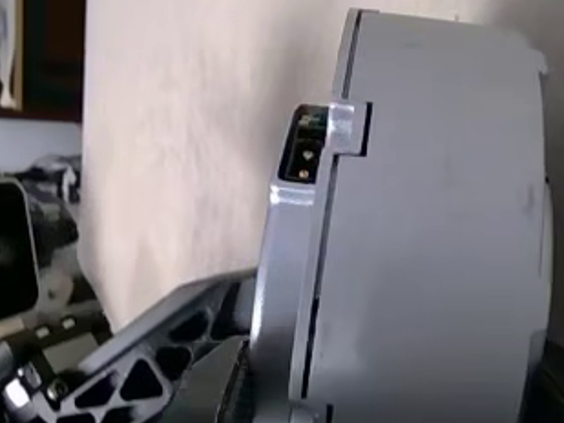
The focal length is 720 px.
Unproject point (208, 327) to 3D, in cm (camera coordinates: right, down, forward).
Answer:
(-1.4, 2.3, 14.2)

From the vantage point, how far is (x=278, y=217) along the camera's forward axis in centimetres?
8.4

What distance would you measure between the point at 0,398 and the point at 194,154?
17.7cm

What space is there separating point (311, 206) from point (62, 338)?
11.5cm

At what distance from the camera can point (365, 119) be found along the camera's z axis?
0.086 m

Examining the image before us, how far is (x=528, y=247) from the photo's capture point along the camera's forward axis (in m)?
0.077

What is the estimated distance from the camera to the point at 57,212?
0.765 feet

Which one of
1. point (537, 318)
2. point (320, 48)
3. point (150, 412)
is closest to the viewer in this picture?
point (537, 318)

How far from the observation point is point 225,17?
293 millimetres

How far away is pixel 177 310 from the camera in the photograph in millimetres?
142

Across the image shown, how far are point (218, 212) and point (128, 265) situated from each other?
0.174 meters

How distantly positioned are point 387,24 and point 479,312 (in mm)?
43

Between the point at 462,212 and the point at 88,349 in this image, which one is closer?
the point at 462,212

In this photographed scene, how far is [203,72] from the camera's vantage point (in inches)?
12.53

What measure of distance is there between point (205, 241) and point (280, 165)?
22.5cm

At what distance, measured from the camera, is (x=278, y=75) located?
244 mm

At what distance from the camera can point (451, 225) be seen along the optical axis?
79mm

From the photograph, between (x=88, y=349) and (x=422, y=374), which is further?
(x=88, y=349)

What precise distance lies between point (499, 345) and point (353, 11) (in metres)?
0.050

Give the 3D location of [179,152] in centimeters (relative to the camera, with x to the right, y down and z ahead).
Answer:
(-4.9, -2.8, 35.0)

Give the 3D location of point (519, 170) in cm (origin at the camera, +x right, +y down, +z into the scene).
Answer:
(2.7, -0.5, 8.1)

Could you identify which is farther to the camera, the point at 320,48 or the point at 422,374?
the point at 320,48

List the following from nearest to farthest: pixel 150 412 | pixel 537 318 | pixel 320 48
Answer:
1. pixel 537 318
2. pixel 150 412
3. pixel 320 48
